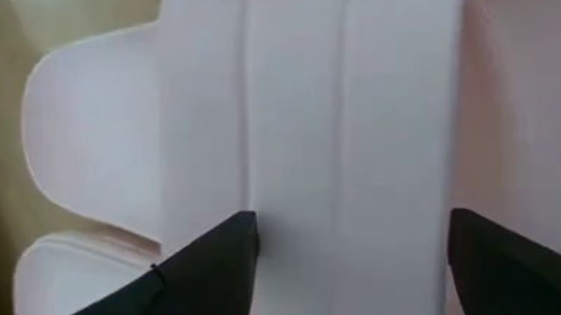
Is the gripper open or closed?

Open

I want to know how far the surface at (x=238, y=152) is from the surface at (x=535, y=83). Measure in m. No need to be exact. Digits only.

0.08

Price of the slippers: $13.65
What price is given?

$13.65

Figure out whether the surface at (x=276, y=209) or the surface at (x=144, y=2) is nearer the camera.

surface at (x=276, y=209)

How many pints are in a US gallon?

8 pints

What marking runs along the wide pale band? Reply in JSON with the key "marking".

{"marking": "two parallel grooves"}

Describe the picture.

A close-up shows a pale pinkish-white item that looks like a slide slipper, with a wide band across it, a similar rounded piece at the lower left, and two dark gripper fingers at the bottom.

